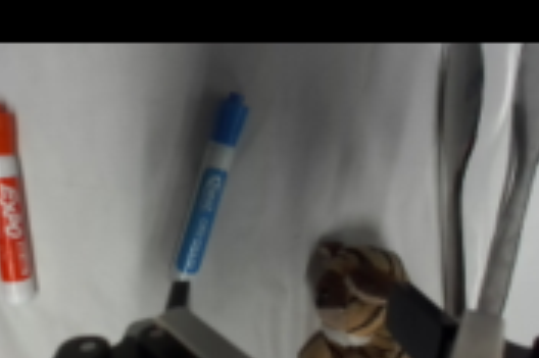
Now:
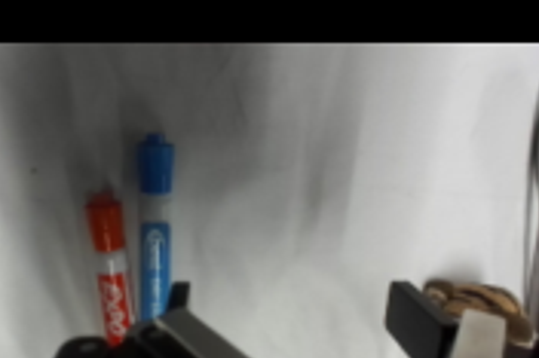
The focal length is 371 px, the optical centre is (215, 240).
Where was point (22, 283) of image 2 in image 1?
out of view
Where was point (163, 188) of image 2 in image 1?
moved
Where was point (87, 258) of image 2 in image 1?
out of view
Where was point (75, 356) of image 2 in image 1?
on the gripper
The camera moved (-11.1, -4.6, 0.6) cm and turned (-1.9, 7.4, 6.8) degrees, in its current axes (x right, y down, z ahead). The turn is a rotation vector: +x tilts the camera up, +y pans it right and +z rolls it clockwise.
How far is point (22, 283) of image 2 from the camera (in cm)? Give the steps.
Match in image 1: out of view, so can't triangulate
Depth ~ 19.8 cm
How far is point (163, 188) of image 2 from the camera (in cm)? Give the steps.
Match in image 1: it moved, so can't triangulate
Depth ~ 19.1 cm
